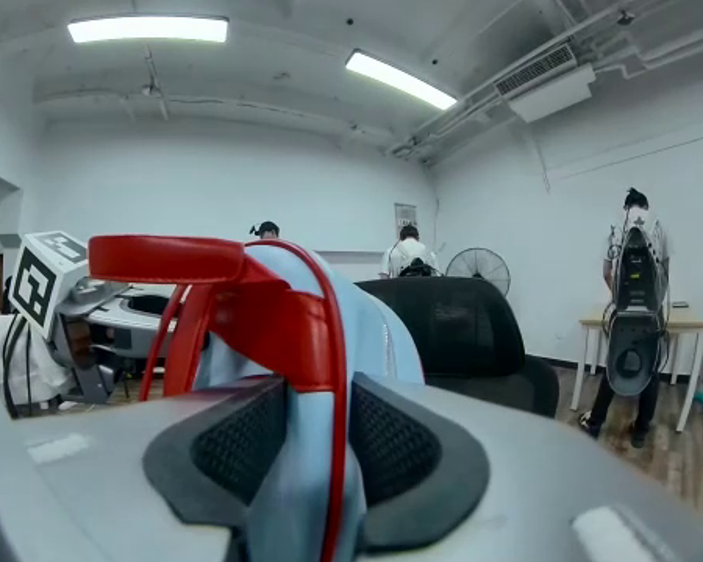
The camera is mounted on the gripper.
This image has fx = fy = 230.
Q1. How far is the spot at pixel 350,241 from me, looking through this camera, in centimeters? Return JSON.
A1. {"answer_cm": 311.3}

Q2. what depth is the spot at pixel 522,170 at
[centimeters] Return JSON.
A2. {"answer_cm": 254.2}

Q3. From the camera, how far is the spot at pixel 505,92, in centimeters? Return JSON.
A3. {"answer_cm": 181.2}

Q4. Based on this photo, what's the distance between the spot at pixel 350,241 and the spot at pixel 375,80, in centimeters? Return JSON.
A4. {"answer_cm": 199.8}

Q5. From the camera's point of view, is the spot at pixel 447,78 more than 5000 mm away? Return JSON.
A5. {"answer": false}

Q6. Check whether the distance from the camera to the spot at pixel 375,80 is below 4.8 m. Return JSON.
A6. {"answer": true}

